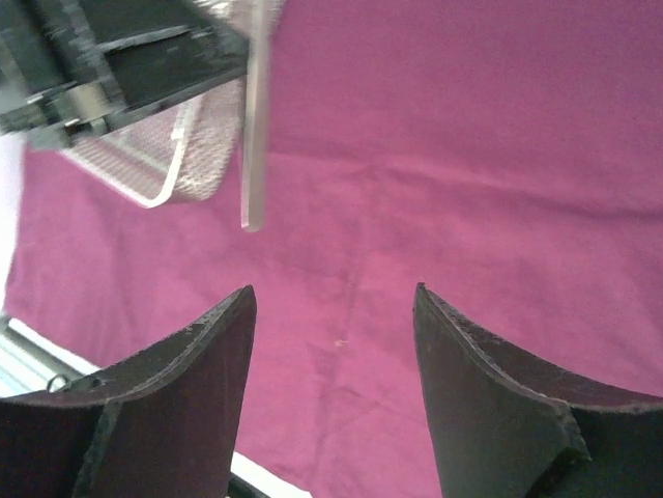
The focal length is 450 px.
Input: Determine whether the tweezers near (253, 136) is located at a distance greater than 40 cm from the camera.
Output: nope
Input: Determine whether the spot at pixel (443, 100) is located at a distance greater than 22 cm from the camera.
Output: yep
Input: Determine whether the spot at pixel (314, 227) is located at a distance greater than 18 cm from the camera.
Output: yep
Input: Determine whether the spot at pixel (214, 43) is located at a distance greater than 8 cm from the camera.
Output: yep
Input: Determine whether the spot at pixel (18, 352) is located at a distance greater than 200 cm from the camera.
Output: nope
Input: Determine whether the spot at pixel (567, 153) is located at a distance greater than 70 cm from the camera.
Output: nope
